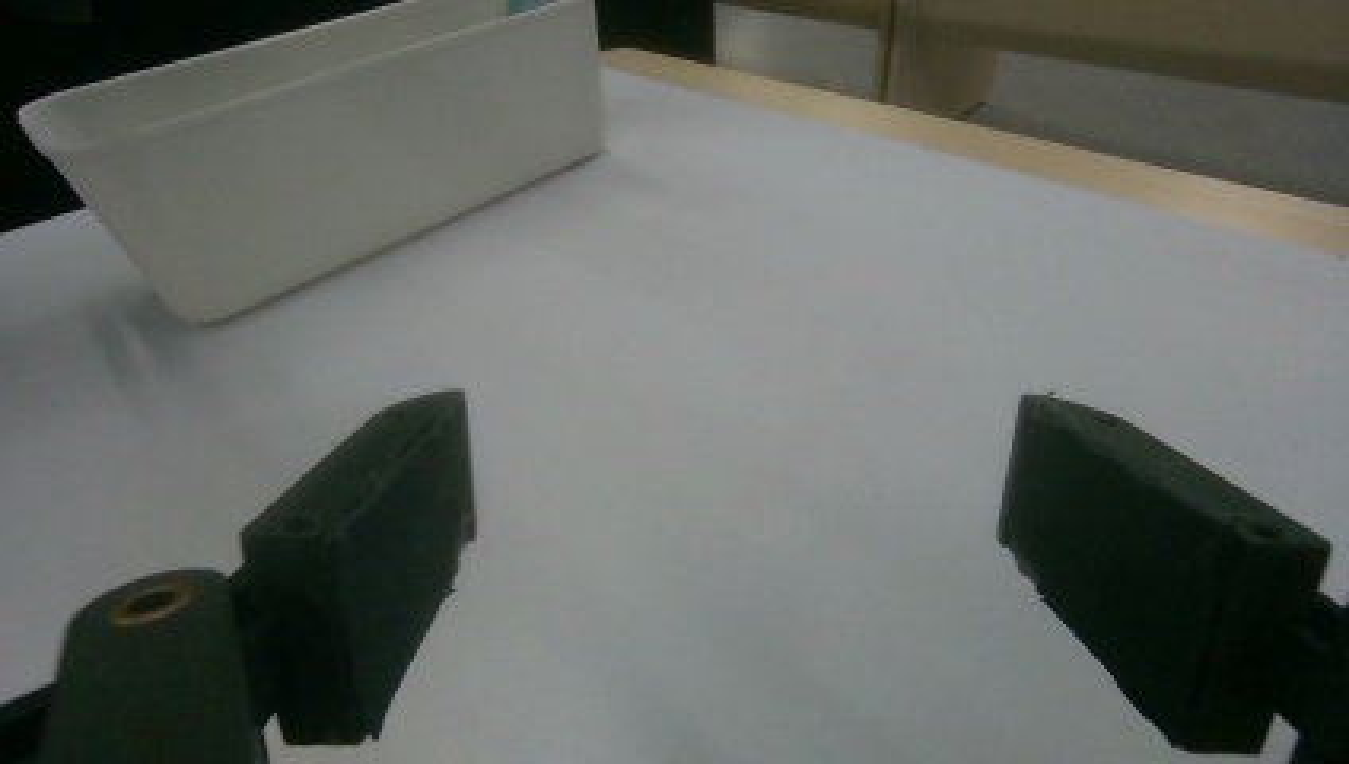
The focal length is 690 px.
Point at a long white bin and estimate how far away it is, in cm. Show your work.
Position in the image: (265, 157)
Endpoints: (98, 216), (597, 85)
Size in the image = √((597 - 98)² + (216 - 85)²) = 516 px
Real size ≈ 25.7 cm
Depth = focal length · real size / size in the image = 690 · 25.7 / 516 = 34.4 cm
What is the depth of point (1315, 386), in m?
0.247
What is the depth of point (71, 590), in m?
0.229
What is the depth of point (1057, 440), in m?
0.083
